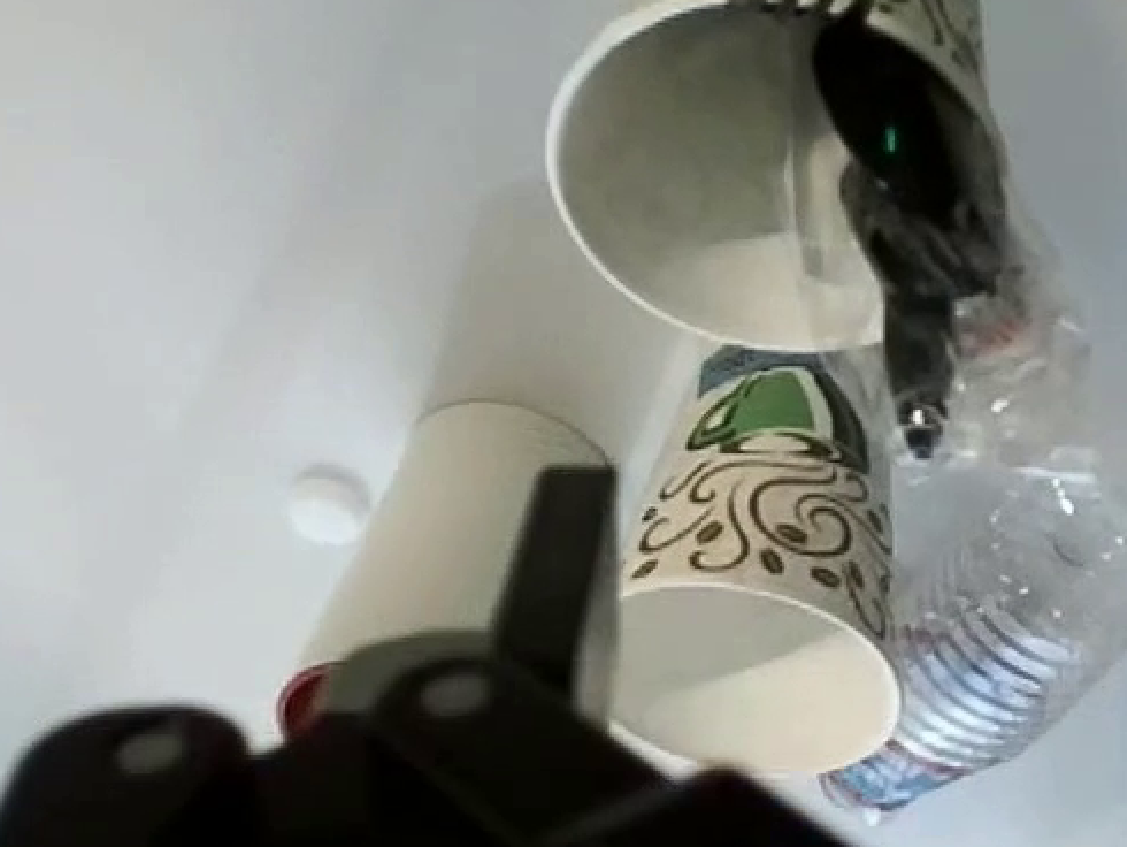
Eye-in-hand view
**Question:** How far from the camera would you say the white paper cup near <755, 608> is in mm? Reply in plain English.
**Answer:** Along the camera's viewing axis, the white paper cup near <755, 608> is 420 millimeters out.

